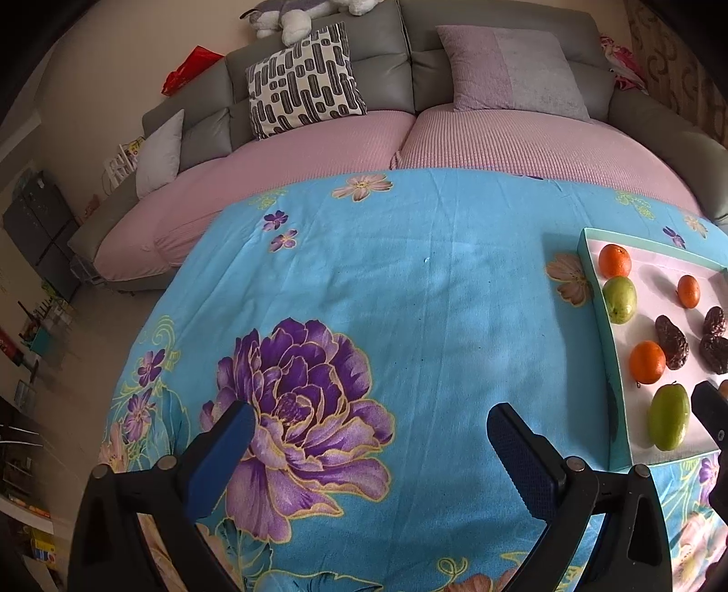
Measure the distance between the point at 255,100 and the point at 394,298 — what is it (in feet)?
2.955

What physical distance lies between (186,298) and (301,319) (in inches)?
7.46

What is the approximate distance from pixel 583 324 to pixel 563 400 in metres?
0.073

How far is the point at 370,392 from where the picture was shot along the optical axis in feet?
0.658

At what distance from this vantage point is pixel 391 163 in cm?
48.5

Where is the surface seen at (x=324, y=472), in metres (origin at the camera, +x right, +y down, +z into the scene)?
(-0.031, 0.105, 0.173)

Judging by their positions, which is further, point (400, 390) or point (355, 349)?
point (355, 349)

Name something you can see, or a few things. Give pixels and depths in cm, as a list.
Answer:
- big purple flower (296, 410): 20.4 cm

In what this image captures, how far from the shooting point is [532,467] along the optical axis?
0.227 ft

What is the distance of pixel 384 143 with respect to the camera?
0.533m

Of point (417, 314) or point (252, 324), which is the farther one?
point (252, 324)

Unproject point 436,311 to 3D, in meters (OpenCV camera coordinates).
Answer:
(0.057, -0.008, 0.230)

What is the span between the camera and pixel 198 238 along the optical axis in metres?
0.619

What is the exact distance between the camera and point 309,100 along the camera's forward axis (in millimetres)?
627

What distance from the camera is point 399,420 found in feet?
0.607

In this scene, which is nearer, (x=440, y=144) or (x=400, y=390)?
(x=400, y=390)

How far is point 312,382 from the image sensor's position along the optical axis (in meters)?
0.214

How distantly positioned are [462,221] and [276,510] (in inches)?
12.89
